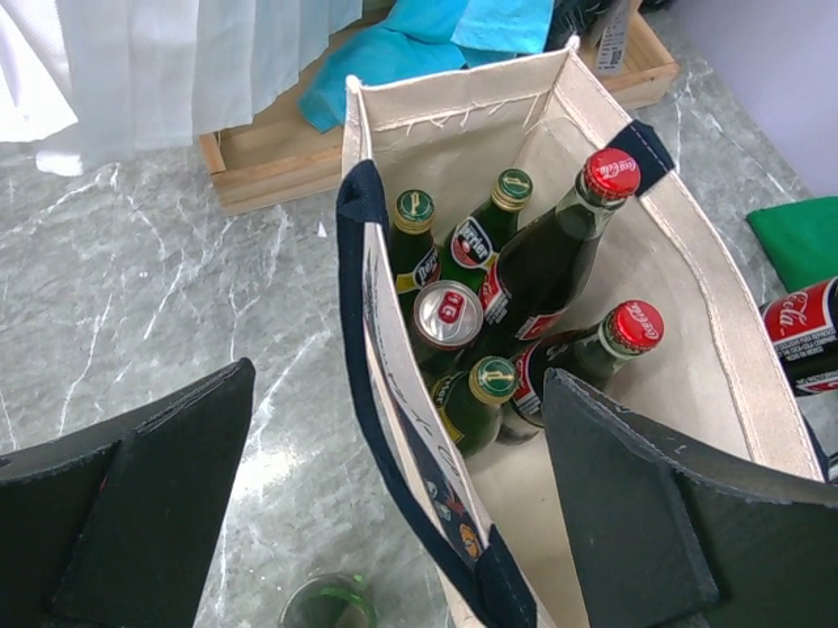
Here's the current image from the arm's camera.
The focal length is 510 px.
How far must I push the gripper forward so the fingertips line up with the Coke bottle at (x=813, y=346)?

The Coke bottle at (x=813, y=346) is 9.9 cm ahead.

How far must I push the gripper forward so the fingertips line up with the red-capped bottle at (x=540, y=274)?

The red-capped bottle at (x=540, y=274) is 14.0 cm ahead.

How far must I push the gripper forward so the fingertips line up with the can at (x=447, y=323)?

The can at (x=447, y=323) is 15.1 cm ahead.

How far must I push the gripper forward so the fingertips line up with the gold-capped green bottle at (x=414, y=255)?

The gold-capped green bottle at (x=414, y=255) is 19.1 cm ahead.

How far do I shift left or right to line up with the Coke bottle at (x=813, y=346)?

Looks like 23.8 cm to the right.

Left or right: where is the can at (x=447, y=323) relative to the jaws?

The answer is right.

If I wanted my jaws lined up with the red-capped bottle at (x=540, y=274), how far would I slide sideways?

Maybe 7.9 cm to the right.

